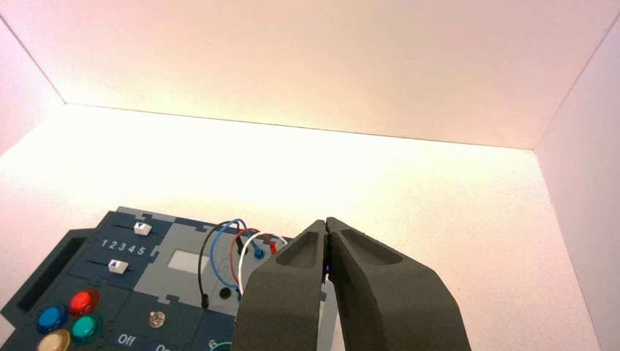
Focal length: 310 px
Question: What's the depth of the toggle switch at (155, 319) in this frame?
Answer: ~13.9 in

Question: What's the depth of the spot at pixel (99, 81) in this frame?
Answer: ~28.2 in

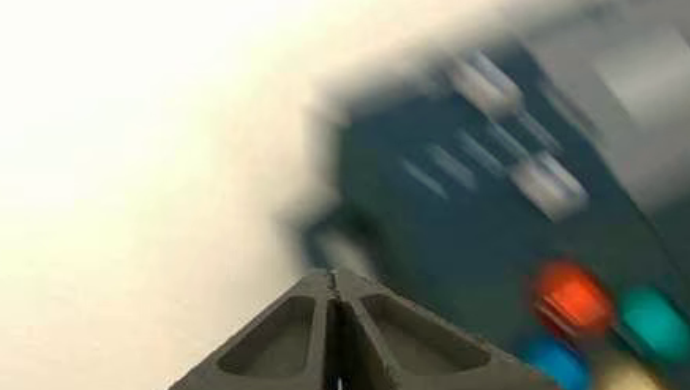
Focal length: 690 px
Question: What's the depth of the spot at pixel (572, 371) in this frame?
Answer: ~11.3 in

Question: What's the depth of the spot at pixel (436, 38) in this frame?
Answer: ~15.7 in

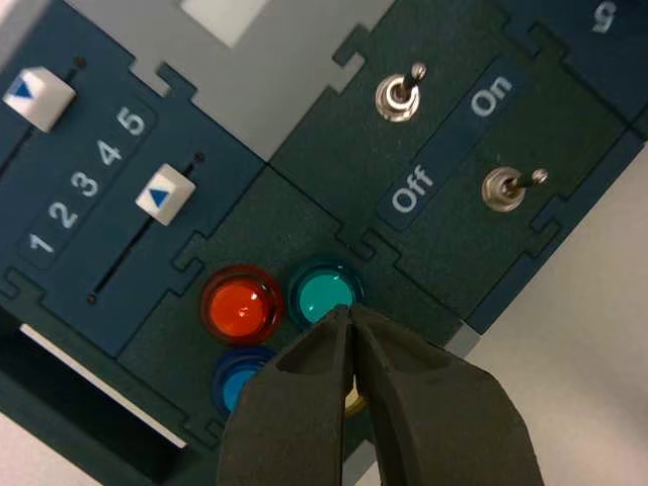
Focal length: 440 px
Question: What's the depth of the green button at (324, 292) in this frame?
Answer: ~6.5 in

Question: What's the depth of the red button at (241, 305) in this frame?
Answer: ~6.5 in

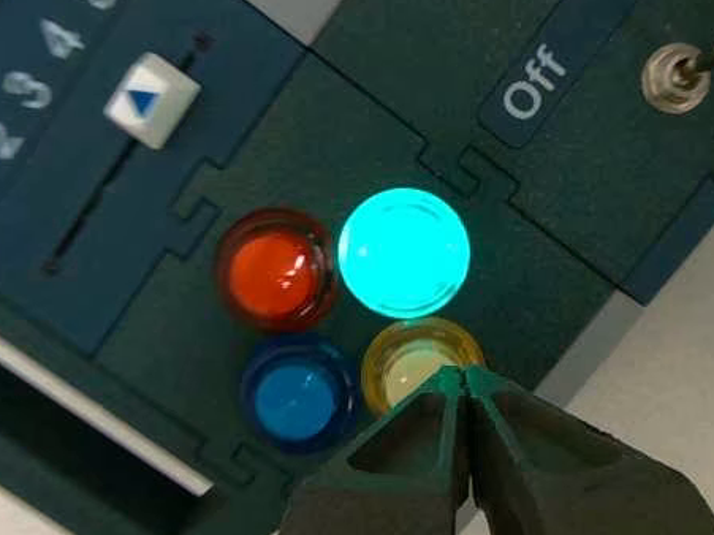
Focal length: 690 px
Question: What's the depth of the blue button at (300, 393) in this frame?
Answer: ~7.0 in

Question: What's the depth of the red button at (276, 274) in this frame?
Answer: ~6.8 in

